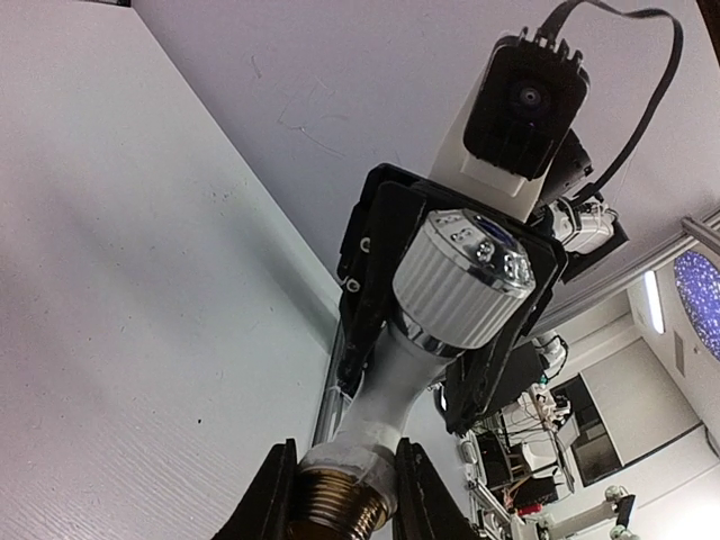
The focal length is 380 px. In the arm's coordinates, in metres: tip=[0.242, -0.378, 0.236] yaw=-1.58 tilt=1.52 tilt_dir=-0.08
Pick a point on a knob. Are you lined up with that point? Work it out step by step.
Knob: pixel (464, 278)
Going straight down, the gripper lands at: (67, 520)
Gap right in the picture: about -0.018 m (as if seen from straight overhead; perspective puts the point's pixel right of the landing spot)
Gap up in the picture: about 0.022 m
Picture right, in the arm's axes = (cos(yaw), sin(yaw)) = (cos(-1.58), sin(-1.58)) = (-0.009, -1.000)
Picture up, in the arm's axes = (-sin(yaw), cos(yaw)) = (1.000, -0.009)
Move = gap right * picture right + gap up * picture up = -0.018 * (-0.009, -1.000) + 0.022 * (1.000, -0.009) = (0.022, 0.018) m
Goal = tip + move = (0.242, -0.378) + (0.022, 0.018) = (0.264, -0.360) m
Length of the move = sqrt(0.022^2 + 0.018^2) = 0.028 m
Lined up (within 0.02 m)? 0.028 >= 0.02, so no
